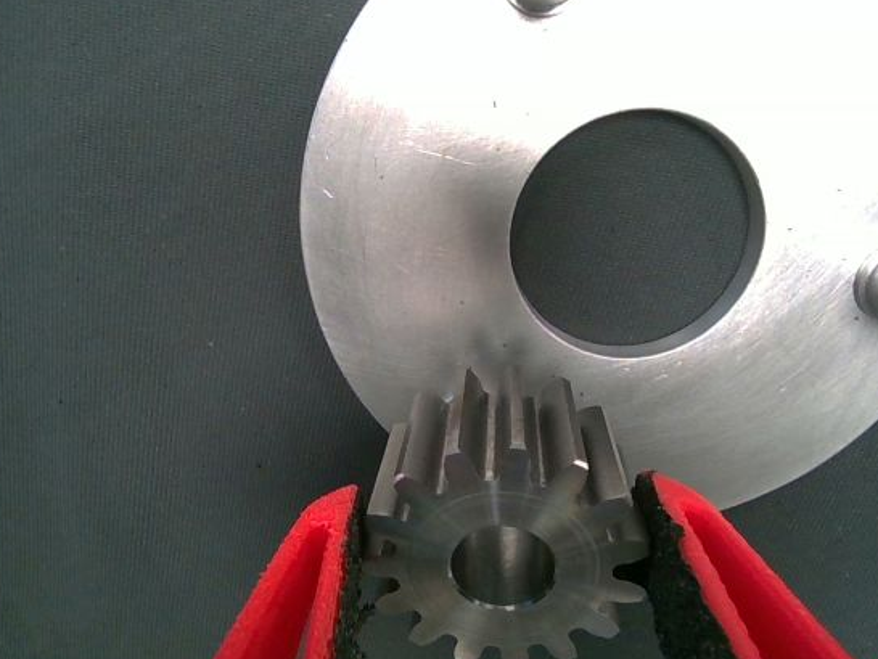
To get the round silver carrier disc over to the silver planetary gear, would it have to go right or left in the image?
Answer: left
To get to the silver planetary gear, what vertical direction in the photo does the round silver carrier disc need to move in?
Answer: down
Is the 2 centimetres opening of the gripper too small for the silver planetary gear?
Answer: Yes.
